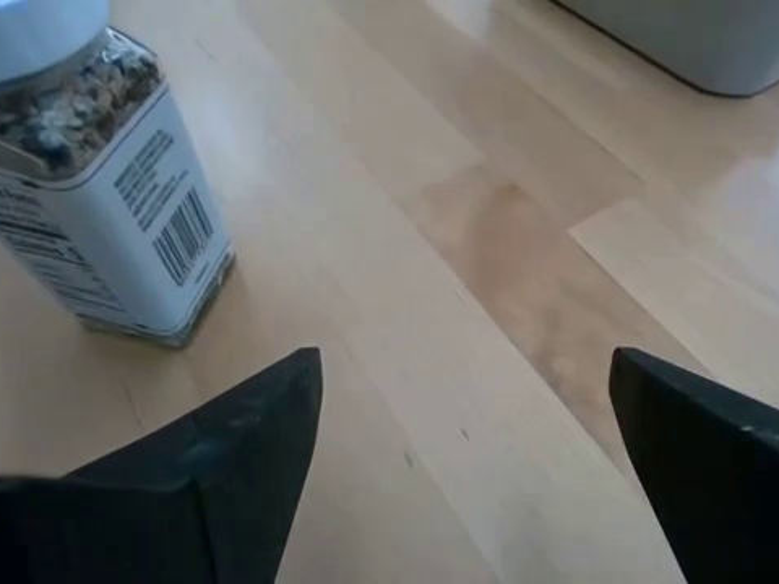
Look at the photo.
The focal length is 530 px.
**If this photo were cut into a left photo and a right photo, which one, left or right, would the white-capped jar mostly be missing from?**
right

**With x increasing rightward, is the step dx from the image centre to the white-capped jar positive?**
no

